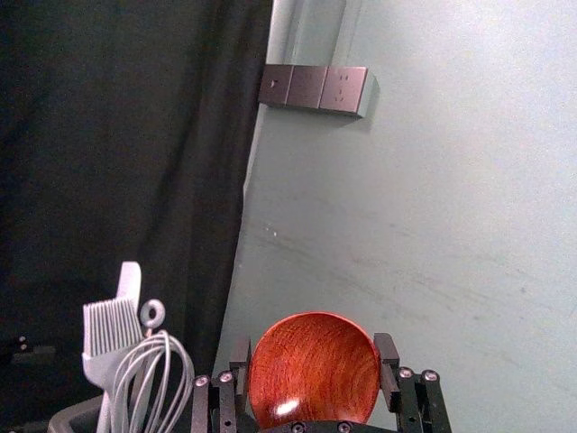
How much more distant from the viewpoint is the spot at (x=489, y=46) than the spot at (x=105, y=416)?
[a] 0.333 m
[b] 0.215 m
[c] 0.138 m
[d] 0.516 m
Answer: a
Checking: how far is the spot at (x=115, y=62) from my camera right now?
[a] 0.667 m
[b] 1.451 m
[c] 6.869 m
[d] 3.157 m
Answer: a
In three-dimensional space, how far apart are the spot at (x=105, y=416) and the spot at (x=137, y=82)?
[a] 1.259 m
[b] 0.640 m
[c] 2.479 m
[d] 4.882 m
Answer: b
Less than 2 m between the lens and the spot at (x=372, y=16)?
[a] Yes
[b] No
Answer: a
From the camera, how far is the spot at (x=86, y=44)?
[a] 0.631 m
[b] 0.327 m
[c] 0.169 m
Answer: a
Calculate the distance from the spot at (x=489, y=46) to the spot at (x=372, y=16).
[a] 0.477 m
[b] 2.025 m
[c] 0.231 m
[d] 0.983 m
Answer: c
